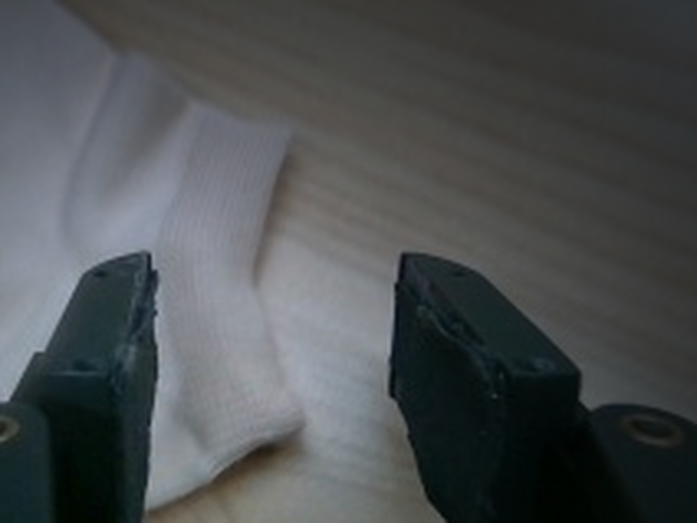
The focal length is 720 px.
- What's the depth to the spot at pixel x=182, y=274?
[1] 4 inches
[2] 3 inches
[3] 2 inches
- [1]
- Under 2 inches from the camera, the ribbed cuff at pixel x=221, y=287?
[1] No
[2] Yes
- [1]
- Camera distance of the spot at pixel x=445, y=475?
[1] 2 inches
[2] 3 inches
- [2]
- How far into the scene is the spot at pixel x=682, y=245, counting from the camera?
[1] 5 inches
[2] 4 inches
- [1]
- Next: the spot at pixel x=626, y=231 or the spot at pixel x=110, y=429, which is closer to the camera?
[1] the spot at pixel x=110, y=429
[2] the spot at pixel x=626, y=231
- [1]
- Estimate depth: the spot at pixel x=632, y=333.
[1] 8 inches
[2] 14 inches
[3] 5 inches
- [3]
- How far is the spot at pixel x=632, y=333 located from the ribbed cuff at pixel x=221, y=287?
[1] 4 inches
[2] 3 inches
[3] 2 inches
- [2]
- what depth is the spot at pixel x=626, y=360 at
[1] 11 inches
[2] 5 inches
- [2]
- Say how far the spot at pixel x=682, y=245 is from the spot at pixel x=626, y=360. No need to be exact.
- 1 inch
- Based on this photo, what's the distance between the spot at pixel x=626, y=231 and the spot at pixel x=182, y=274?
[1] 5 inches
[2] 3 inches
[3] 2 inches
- [2]
